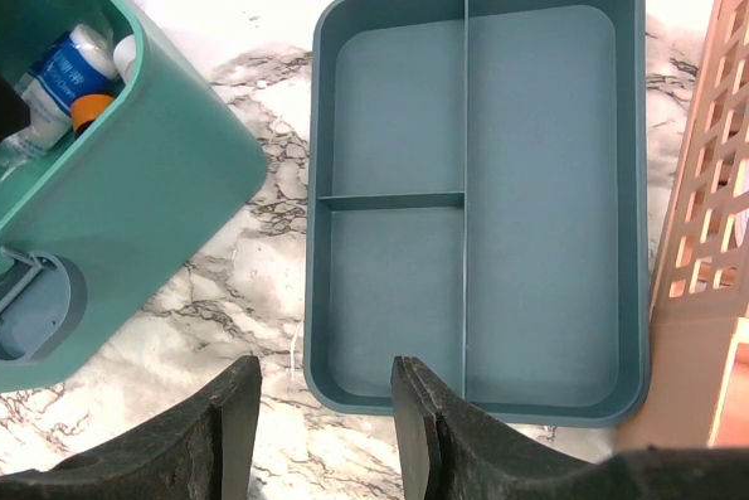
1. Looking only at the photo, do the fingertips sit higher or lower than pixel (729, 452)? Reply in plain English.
In the photo, the fingertips appear higher than pixel (729, 452).
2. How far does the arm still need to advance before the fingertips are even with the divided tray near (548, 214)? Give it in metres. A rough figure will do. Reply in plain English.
The along-axis distance from the fingertips to the divided tray near (548, 214) works out to 0.11 m.
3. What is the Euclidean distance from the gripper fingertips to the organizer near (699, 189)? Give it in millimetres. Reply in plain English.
Right now, the organizer near (699, 189) is 185 mm from the gripper tips.
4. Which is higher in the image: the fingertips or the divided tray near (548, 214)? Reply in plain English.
The divided tray near (548, 214) is higher in the image.
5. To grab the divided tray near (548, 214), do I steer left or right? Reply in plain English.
Relative to my fingers, the divided tray near (548, 214) is on my right.
